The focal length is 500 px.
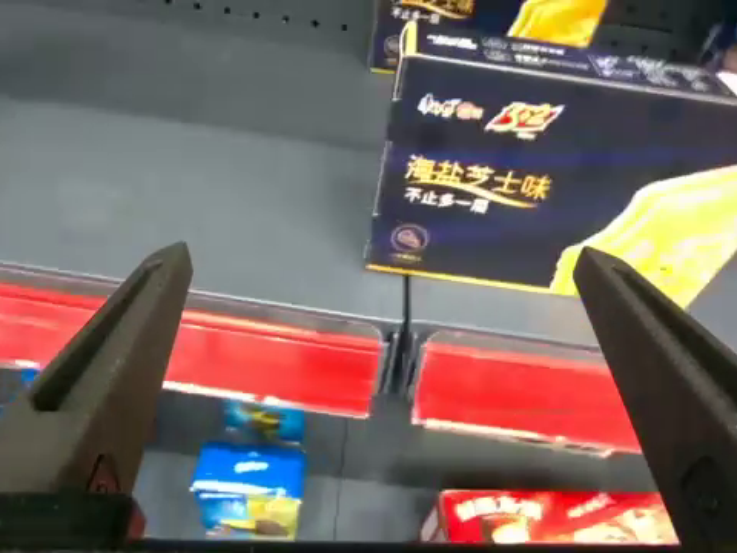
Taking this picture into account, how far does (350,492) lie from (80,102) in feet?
1.531

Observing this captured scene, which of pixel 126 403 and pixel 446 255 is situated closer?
pixel 126 403

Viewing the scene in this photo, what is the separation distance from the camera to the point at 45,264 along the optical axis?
0.224 meters

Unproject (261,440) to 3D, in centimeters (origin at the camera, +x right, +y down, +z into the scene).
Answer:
(-12.4, 19.0, 57.9)

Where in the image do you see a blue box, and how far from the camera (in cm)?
[584, 183], 20.8 cm

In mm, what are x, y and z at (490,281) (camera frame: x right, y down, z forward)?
(60, 3, 249)

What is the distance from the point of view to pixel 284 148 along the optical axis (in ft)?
1.015

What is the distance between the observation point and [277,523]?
1.575ft

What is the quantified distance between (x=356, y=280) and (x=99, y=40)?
11.79 inches

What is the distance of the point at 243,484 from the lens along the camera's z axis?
1.445ft

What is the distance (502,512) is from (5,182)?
46.6 centimetres

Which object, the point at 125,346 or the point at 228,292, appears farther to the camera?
the point at 228,292

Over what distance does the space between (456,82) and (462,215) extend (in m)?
0.060

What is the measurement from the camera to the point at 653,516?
485mm

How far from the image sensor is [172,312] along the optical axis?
0.353ft

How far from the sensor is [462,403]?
9.19 inches

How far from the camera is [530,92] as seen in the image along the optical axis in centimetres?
18.4

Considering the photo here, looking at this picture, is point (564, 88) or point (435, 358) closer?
point (564, 88)
